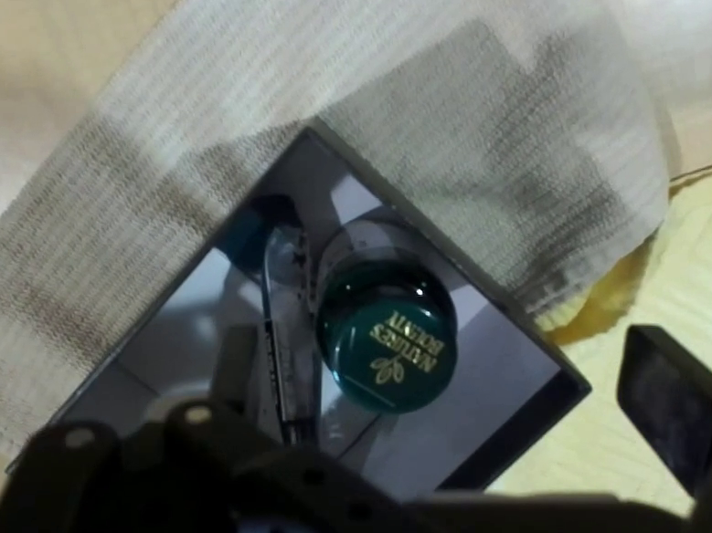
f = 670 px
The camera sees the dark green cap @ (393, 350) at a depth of 207 mm.
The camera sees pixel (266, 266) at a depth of 275 mm.
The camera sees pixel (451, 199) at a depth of 306 mm.
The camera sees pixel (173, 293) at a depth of 313 mm.
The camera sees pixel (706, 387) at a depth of 131 mm.
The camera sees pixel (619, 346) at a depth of 305 mm.
